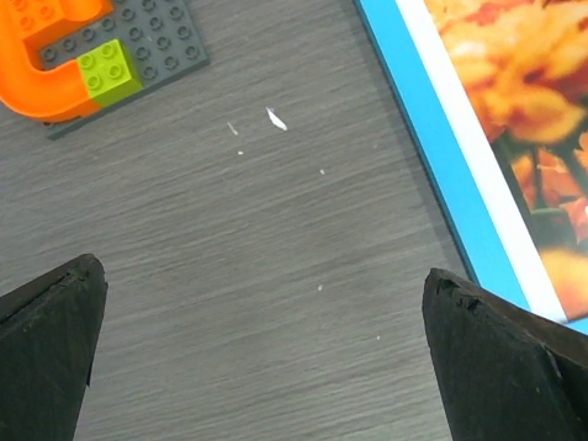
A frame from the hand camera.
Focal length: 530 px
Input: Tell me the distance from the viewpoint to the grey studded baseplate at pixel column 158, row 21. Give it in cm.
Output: The depth is 36.2 cm.
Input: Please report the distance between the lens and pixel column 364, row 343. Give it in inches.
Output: That's 12.7 in.
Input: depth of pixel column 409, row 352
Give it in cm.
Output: Around 31.9 cm.
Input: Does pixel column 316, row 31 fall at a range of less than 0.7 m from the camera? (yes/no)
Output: yes
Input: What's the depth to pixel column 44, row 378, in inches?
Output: Maybe 4.3 in.
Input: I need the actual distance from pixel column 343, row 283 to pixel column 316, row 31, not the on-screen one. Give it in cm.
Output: Best guess: 16.7 cm.
